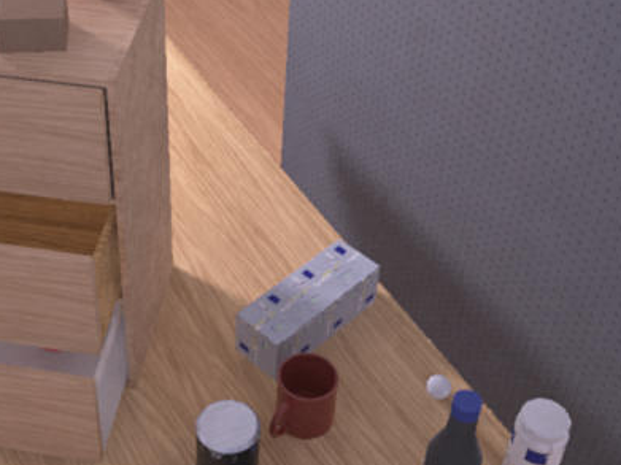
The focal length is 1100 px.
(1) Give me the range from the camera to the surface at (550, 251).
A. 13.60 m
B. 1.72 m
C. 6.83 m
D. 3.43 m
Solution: B
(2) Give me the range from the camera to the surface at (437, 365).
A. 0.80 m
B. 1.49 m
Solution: B
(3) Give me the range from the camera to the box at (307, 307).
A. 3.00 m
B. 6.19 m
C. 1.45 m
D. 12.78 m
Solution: C
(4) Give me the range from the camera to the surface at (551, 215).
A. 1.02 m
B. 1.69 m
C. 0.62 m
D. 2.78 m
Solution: B
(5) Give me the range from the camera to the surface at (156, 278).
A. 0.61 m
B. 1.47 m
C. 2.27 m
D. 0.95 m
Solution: B
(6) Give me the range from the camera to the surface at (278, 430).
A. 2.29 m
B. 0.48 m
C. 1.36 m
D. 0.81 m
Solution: C
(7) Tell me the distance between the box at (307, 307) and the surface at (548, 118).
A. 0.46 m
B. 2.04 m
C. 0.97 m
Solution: A
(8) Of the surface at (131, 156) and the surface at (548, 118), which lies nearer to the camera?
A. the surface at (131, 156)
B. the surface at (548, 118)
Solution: A
